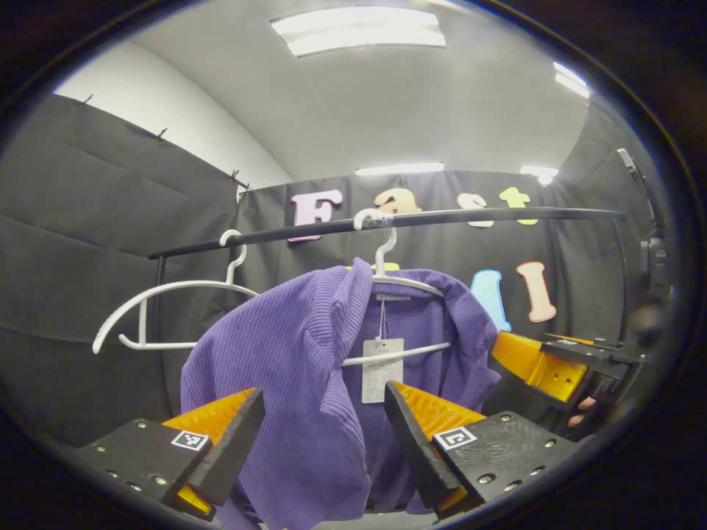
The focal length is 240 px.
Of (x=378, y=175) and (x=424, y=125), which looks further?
(x=424, y=125)

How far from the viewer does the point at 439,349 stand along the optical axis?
0.996 feet

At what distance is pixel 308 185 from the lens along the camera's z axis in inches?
53.69

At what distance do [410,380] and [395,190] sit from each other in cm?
118.5

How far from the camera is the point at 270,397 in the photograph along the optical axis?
0.607 feet

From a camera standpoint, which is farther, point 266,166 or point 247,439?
point 266,166

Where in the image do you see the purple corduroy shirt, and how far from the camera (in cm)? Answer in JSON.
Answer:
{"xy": [303, 390], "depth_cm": 19.3}

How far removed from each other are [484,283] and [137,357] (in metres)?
1.438

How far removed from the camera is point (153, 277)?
73.5 centimetres

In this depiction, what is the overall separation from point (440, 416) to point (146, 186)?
4.357ft

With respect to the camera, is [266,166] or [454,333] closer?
[454,333]

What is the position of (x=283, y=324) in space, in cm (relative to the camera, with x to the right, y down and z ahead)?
(-6.7, 6.5, 21.3)

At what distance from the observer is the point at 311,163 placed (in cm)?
296.3

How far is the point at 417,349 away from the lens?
0.977 ft

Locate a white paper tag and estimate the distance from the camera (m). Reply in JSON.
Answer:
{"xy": [381, 369], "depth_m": 0.275}

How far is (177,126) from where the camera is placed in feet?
3.651

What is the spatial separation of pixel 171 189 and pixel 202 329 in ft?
2.776

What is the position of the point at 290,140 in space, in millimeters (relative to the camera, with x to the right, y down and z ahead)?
(-717, -1760, 2476)

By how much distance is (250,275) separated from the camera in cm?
112.2
